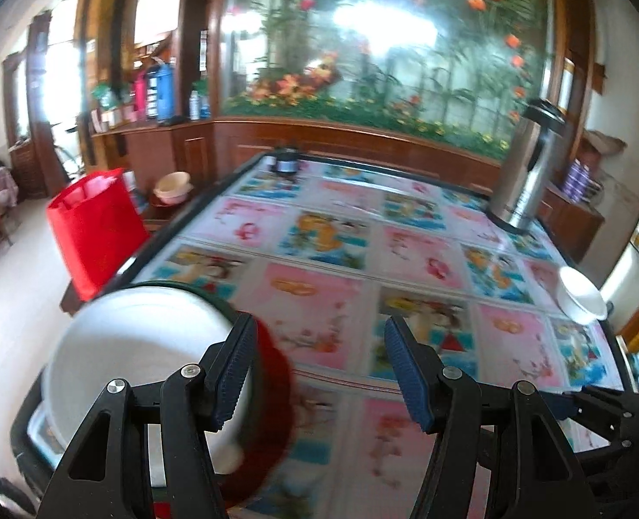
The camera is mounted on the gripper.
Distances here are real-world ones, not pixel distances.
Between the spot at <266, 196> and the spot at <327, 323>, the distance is 30 cm.
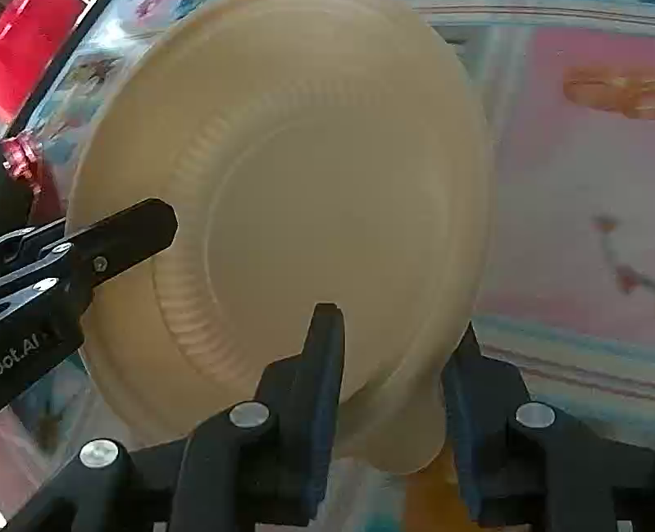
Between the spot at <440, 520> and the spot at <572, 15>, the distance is 20 cm.
